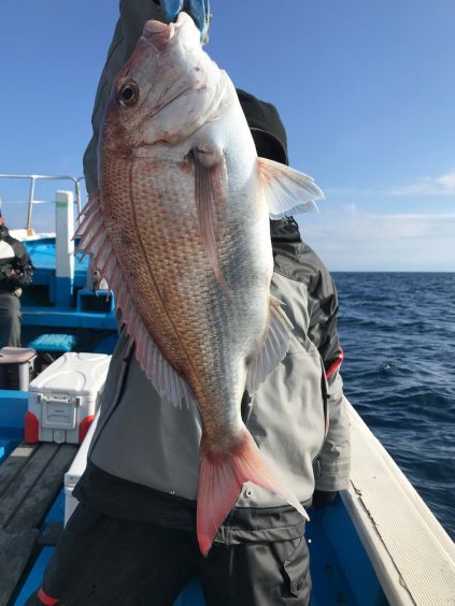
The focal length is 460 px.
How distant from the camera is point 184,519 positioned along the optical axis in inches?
59.8

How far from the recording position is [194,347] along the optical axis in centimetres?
133

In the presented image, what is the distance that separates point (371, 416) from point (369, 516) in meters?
6.27

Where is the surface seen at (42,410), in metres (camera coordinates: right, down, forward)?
(-1.47, 0.86, 3.69)

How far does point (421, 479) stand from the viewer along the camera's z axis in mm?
5820

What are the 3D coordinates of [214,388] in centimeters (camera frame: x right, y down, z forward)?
(-4, 25, 136)

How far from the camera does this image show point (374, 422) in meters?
7.87

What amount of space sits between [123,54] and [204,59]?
1.66 ft

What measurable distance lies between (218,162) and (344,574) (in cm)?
233

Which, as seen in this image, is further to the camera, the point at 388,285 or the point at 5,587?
the point at 388,285

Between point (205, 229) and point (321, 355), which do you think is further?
point (321, 355)

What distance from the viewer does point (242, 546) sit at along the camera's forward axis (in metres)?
1.53

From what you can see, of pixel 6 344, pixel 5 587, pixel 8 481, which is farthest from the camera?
pixel 6 344

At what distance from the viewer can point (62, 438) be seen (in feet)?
12.4

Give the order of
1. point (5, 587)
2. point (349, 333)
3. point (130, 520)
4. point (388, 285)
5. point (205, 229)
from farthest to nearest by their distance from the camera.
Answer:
point (388, 285) > point (349, 333) > point (5, 587) > point (130, 520) > point (205, 229)

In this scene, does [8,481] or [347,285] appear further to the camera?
[347,285]

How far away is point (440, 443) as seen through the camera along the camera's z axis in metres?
6.99

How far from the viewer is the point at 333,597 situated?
2437 millimetres

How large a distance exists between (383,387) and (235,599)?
922 cm

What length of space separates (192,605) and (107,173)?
2335mm

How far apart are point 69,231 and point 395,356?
10191mm

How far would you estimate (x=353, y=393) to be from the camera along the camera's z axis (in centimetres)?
969

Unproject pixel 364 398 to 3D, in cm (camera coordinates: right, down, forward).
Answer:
(276, 192, 933)
